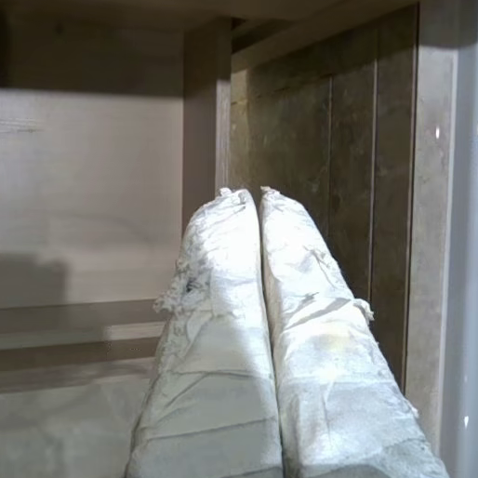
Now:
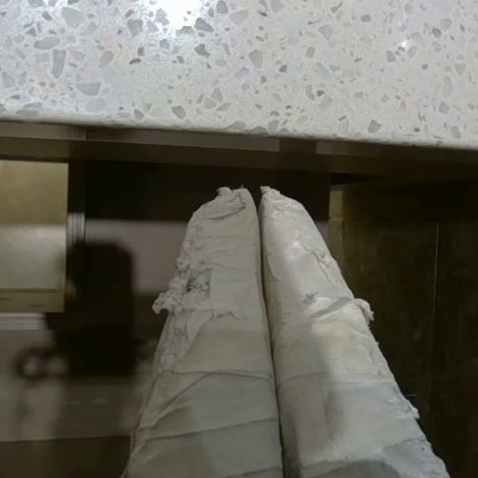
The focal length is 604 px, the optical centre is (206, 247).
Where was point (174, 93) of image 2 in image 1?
out of view
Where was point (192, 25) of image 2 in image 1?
out of view
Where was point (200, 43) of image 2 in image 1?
out of view
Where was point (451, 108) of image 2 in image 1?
out of view
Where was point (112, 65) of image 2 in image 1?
out of view
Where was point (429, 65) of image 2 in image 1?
out of view
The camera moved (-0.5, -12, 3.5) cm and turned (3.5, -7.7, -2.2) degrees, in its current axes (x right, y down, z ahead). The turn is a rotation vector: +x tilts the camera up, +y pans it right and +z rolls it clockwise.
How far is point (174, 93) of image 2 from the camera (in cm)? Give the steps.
In image 1: out of view, so can't triangulate
Estimated depth ≈ 16.7 cm
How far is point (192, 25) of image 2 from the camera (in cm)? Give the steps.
In image 1: out of view, so can't triangulate
Estimated depth ≈ 16.8 cm
